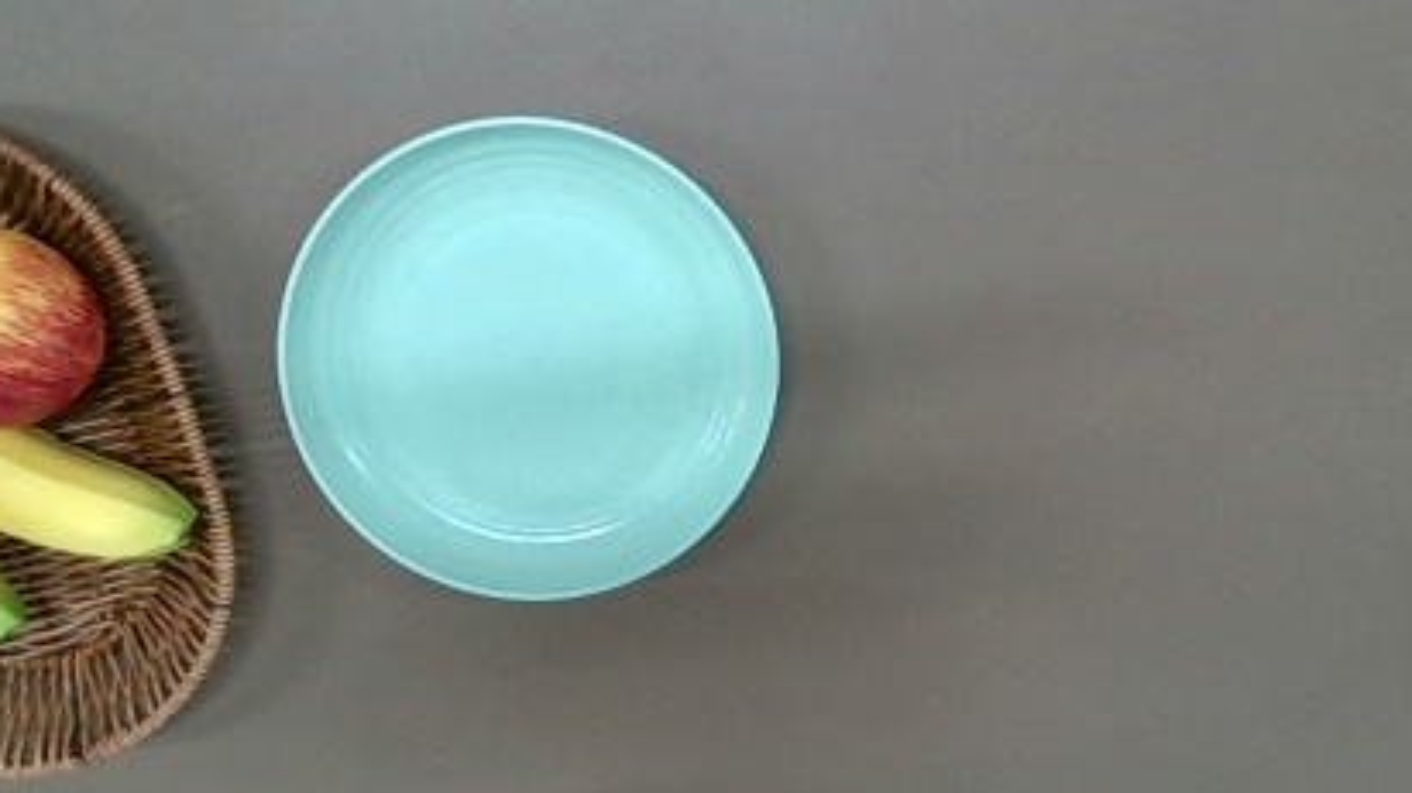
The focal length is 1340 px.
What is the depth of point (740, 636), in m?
0.583
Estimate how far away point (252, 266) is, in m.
0.542
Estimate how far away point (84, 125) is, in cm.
52.7
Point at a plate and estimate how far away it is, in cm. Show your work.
Position in the image: (527, 320)
Edge pixels: (279, 358), (778, 358)
Size in the image = 778 - 279 = 499 px
Real size ≈ 19.8 cm
Depth = focal length * real size / size in the image = 1340 * 19.8 / 499 = 53.2 cm
